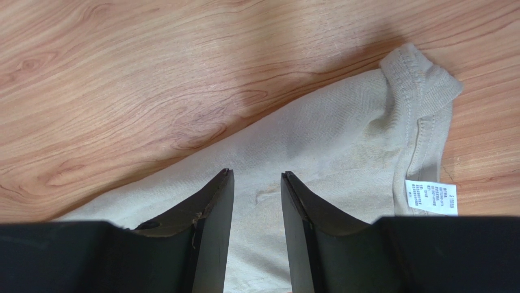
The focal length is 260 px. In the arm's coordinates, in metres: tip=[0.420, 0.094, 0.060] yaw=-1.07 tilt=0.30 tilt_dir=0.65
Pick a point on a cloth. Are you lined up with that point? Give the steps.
Cloth: pixel (356, 136)
Where the gripper would land: (258, 141)
Error right in the picture ≈ 0.066 m
Error up in the picture ≈ 0.005 m
Picture right, in the arm's axes = (cos(yaw), sin(yaw)) = (cos(-1.07), sin(-1.07)) = (0.480, -0.877)
Picture up, in the arm's axes = (-sin(yaw), cos(yaw)) = (0.877, 0.480)
Move = error right × picture right + error up × picture up = 0.066 × (0.480, -0.877) + 0.005 × (0.877, 0.480) = (0.036, -0.055) m
Target = tip + move = (0.420, 0.094) + (0.036, -0.055) = (0.456, 0.039) m
Length of the move = √(0.036² + (-0.055)²) = 0.066 m
Lined up (within 0.02 m)? 0.066 ≥ 0.02, so no
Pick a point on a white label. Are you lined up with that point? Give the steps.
White label: pixel (432, 195)
Where the gripper would land: (258, 141)
Error right in the picture ≈ 0.131 m
Error up in the picture ≈ -0.043 m
Picture right, in the arm's axes = (cos(yaw), sin(yaw)) = (cos(-1.07), sin(-1.07)) = (0.480, -0.877)
Picture up, in the arm's axes = (-sin(yaw), cos(yaw)) = (0.877, 0.480)
Move = error right × picture right + error up × picture up = 0.131 × (0.480, -0.877) + (-0.043) × (0.877, 0.480) = (0.025, -0.136) m
Target = tip + move = (0.420, 0.094) + (0.025, -0.136) = (0.445, -0.042) m
Length of the move = √(0.025² + (-0.136)²) = 0.138 m
Lined up (within 0.02 m)? 0.138 ≥ 0.02, so no
